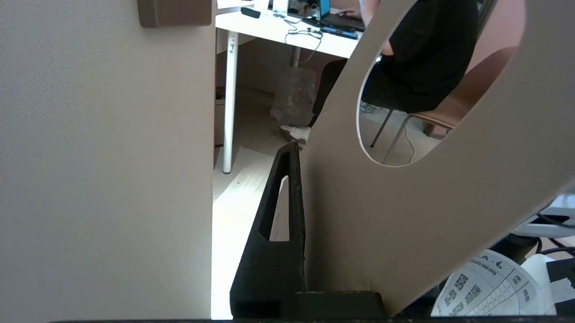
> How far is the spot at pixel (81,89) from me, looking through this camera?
Around 9.7 in.
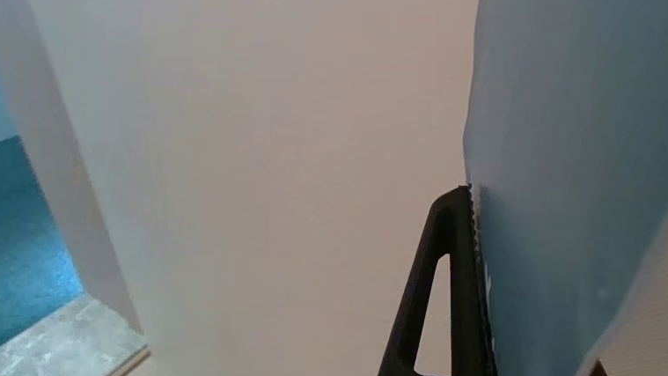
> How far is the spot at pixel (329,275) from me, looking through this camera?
Around 12.5 in.
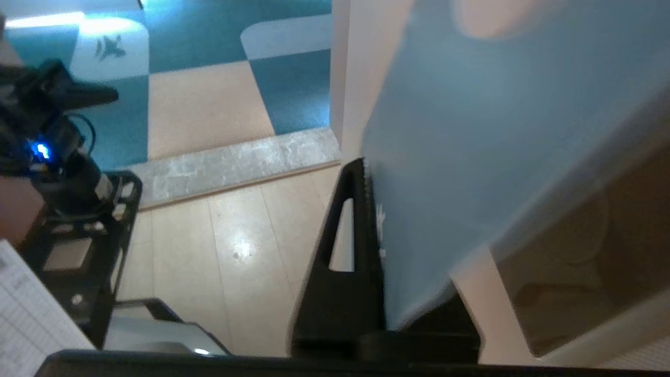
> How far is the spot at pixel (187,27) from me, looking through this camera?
Around 87.9 in.
